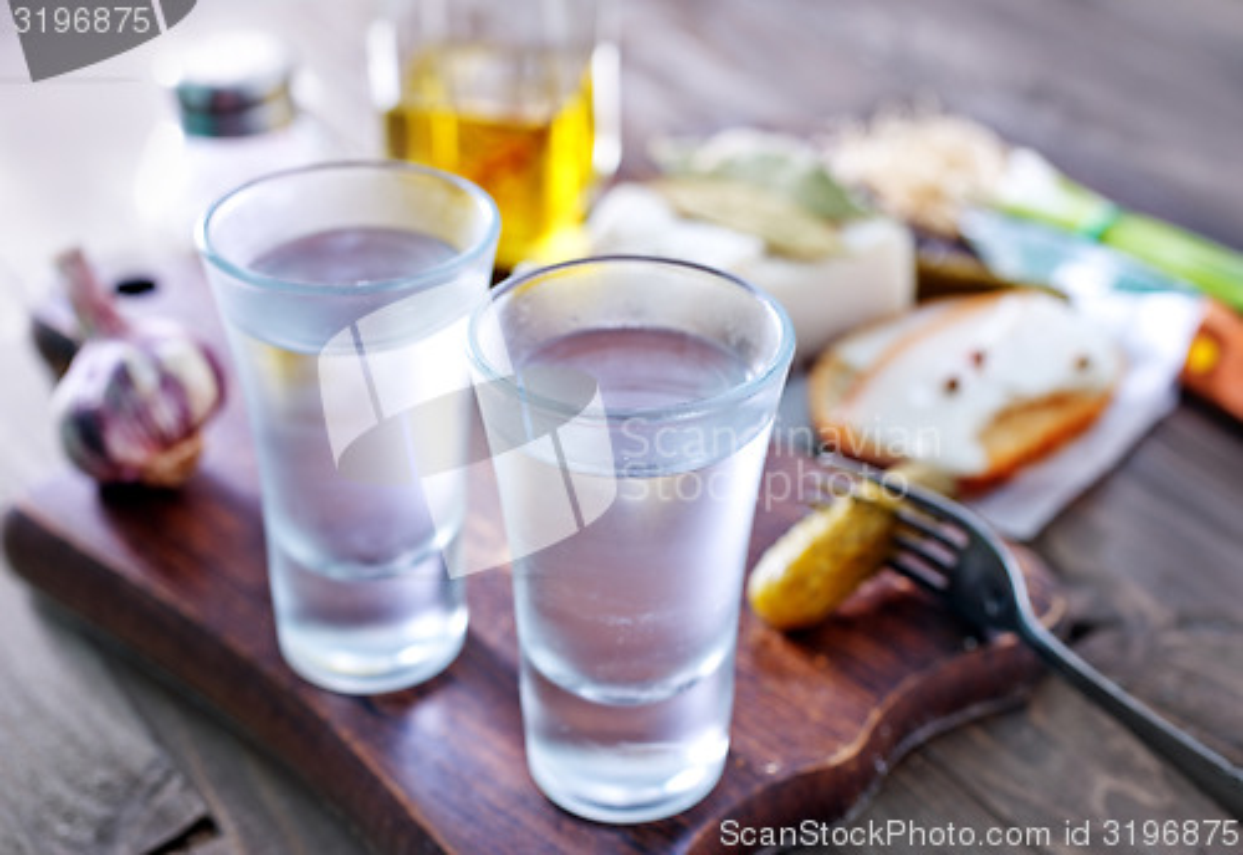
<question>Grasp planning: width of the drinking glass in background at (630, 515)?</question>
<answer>4.0 cm.</answer>
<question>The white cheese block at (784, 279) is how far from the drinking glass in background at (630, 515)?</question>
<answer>16.0 cm.</answer>
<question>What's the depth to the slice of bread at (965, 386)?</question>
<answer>46.2 cm.</answer>
